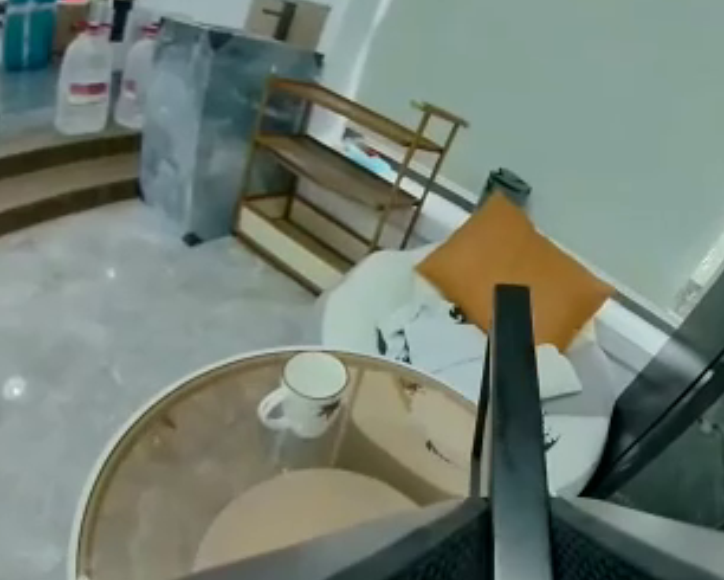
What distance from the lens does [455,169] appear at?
4.813ft

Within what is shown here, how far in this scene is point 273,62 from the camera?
128.6cm

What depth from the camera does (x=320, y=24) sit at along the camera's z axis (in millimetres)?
1427

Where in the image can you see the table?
(126, 484)

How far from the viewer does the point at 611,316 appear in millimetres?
1124

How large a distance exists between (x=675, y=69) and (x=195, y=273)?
184.5 centimetres

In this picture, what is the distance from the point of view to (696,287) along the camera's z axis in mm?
949

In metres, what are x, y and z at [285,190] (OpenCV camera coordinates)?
(-0.358, -0.445, 1.702)

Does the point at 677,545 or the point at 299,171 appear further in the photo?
the point at 299,171

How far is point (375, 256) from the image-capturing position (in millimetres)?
1135

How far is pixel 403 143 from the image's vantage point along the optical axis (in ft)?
3.416

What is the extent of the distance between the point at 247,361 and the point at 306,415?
167mm

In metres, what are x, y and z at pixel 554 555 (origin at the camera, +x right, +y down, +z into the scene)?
(0.046, 0.072, 0.071)

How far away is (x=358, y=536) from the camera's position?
77 millimetres

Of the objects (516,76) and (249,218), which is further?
(249,218)

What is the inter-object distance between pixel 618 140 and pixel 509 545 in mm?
1409

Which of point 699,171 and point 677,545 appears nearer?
point 677,545

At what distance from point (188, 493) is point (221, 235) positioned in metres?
1.229
